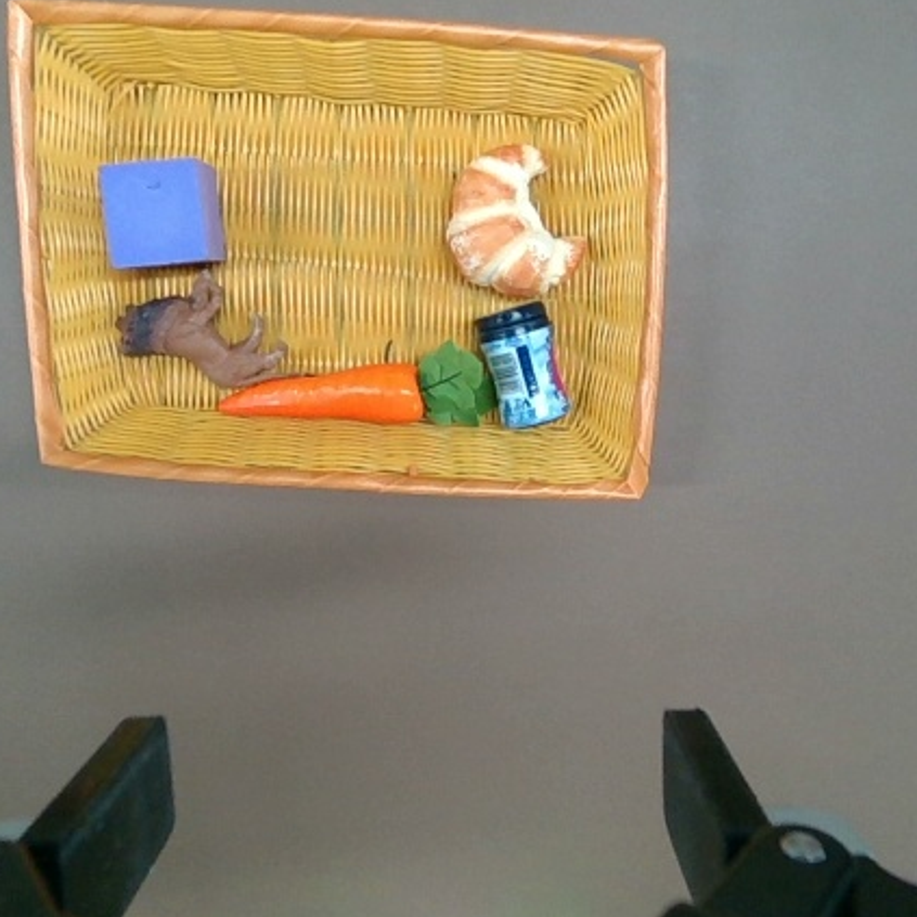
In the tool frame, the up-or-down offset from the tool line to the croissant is 12.8 centimeters up.
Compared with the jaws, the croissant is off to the right.
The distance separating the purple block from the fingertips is 43.5 centimeters.
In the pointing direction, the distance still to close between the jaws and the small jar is 39.2 centimeters.
